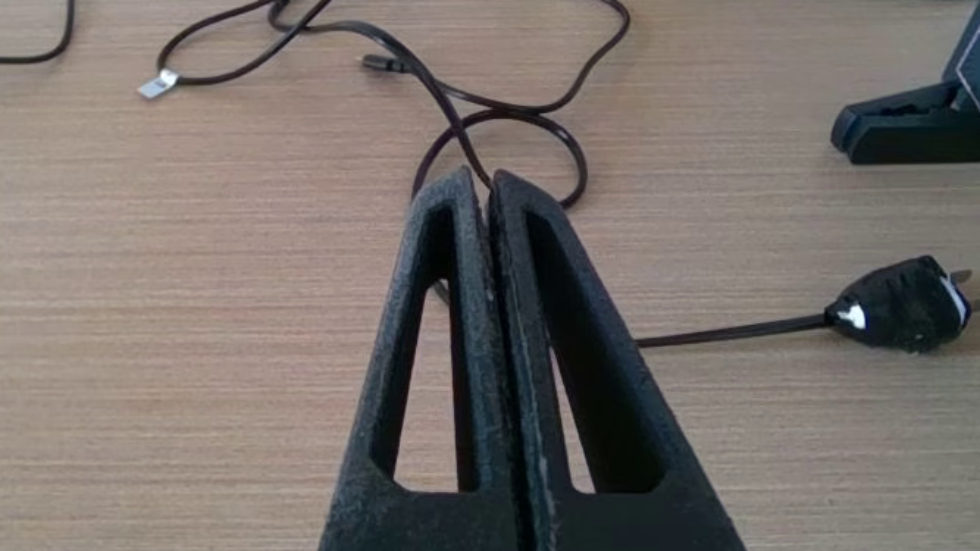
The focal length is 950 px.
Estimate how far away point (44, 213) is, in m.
0.376
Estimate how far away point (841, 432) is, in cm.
30.7
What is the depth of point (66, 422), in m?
0.311
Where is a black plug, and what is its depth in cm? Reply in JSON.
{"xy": [905, 309], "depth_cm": 32.0}
